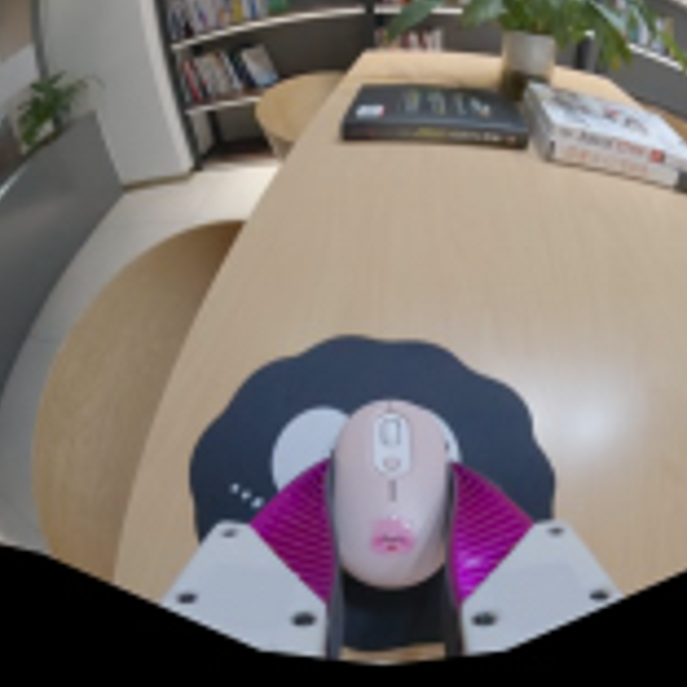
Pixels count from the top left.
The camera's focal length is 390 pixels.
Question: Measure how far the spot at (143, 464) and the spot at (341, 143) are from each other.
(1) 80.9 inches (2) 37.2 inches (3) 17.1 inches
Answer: 3

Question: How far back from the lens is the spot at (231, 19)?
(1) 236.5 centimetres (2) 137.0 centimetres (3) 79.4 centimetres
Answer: 2

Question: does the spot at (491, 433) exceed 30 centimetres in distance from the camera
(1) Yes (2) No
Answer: 2

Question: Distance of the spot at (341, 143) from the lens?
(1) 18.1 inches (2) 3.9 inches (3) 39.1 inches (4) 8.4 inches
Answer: 1

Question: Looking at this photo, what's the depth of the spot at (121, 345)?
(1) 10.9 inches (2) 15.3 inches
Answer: 2

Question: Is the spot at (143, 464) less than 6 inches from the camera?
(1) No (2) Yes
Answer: 1

